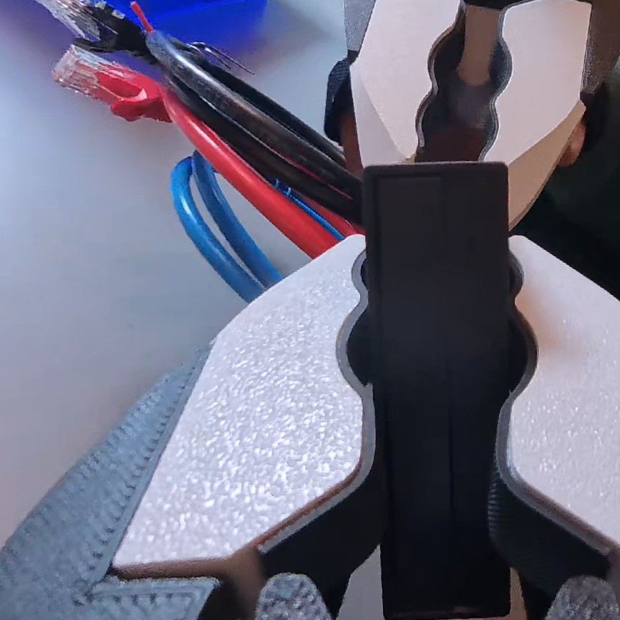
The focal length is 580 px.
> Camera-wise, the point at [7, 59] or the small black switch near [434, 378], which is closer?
Closer: the small black switch near [434, 378]
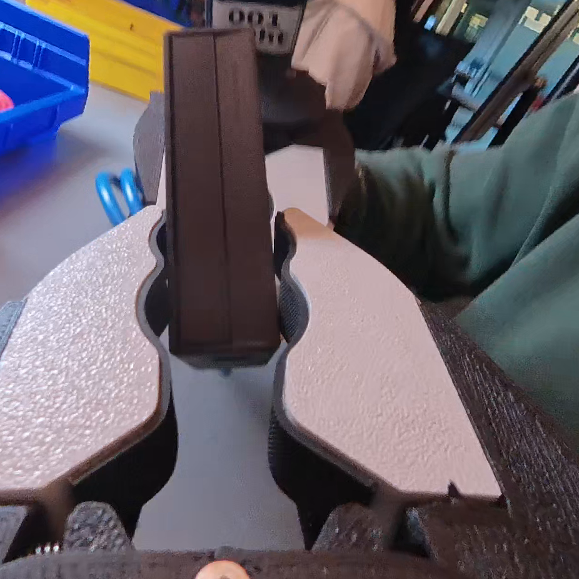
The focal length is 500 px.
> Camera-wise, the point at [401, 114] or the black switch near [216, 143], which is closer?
Closer: the black switch near [216, 143]
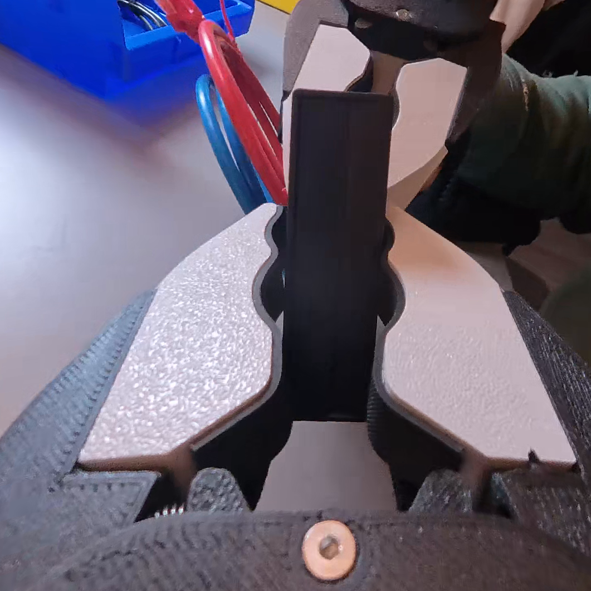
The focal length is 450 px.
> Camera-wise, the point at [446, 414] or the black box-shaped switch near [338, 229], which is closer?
Closer: the point at [446, 414]
